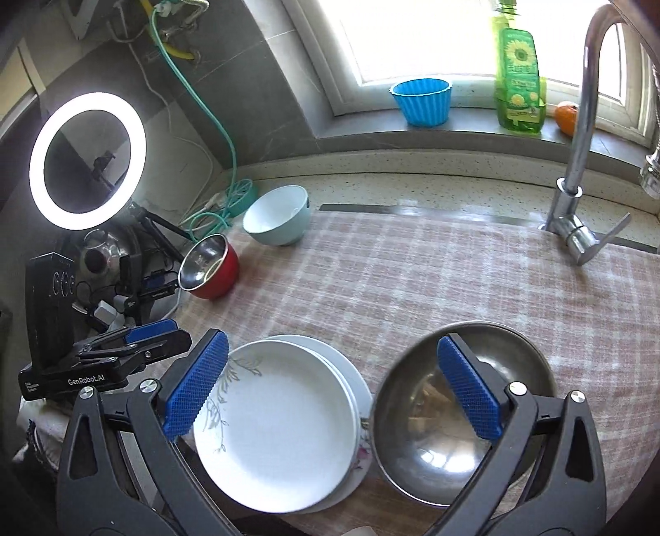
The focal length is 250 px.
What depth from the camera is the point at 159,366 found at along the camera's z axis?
34.8cm

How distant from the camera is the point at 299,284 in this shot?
13.56 inches

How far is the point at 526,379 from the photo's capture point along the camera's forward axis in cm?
13.4

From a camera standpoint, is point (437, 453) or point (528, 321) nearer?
point (437, 453)

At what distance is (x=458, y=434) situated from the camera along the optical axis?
152 mm

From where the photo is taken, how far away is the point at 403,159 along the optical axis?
0.43 metres

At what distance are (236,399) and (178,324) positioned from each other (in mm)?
228

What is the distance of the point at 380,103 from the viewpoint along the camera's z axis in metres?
0.47

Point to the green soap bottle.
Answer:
(519, 83)

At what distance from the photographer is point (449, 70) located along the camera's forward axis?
365mm

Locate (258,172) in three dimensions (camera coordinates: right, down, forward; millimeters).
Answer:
(-194, -234, 633)

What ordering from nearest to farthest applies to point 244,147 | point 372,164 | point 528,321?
point 528,321 → point 372,164 → point 244,147

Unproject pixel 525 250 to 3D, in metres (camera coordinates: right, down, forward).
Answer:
(0.241, -0.013, 0.249)

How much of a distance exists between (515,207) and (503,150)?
0.10 m

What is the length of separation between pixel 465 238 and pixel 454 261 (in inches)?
1.61

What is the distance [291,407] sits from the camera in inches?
8.77

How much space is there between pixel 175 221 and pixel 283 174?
1.052 ft

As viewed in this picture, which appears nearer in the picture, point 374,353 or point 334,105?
point 374,353
